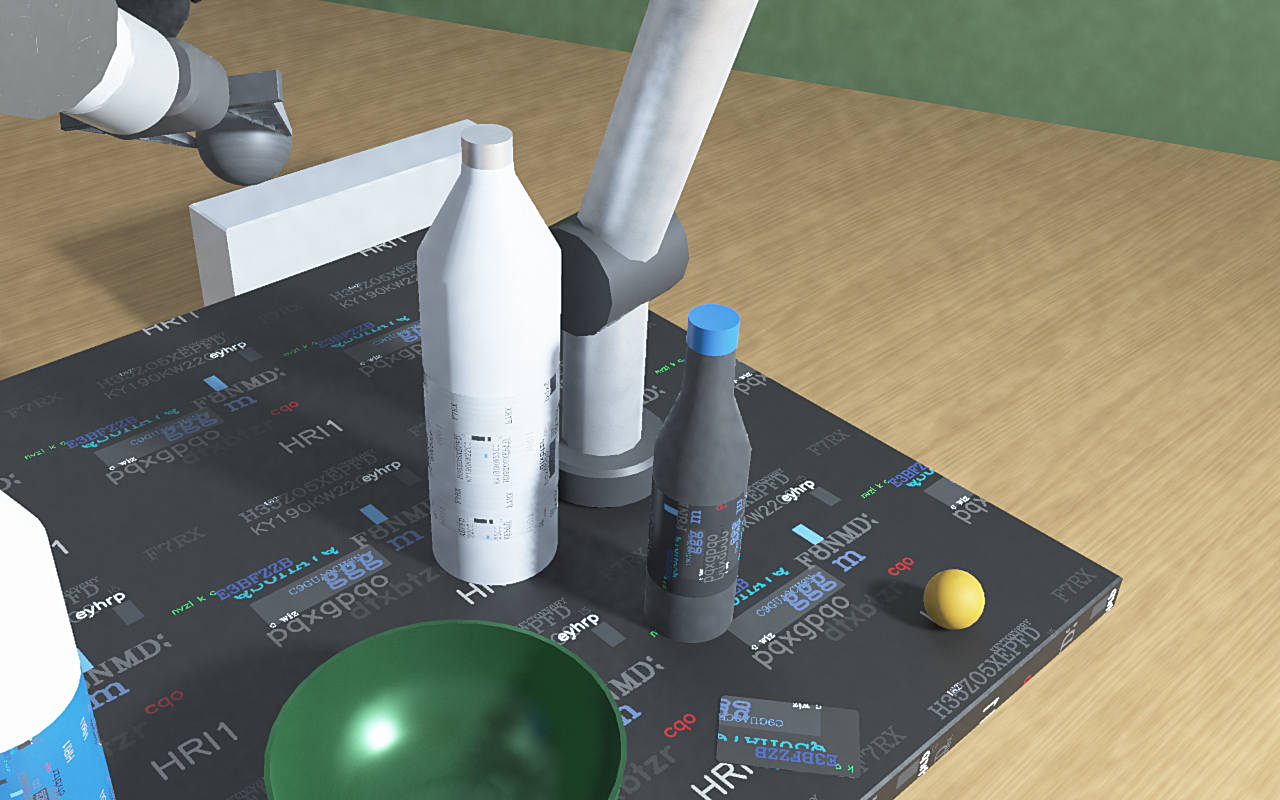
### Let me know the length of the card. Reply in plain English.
The span of the card along its longest direction is 8.5 cm.

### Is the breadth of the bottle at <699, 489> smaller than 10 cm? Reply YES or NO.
YES

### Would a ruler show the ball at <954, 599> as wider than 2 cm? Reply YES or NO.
YES

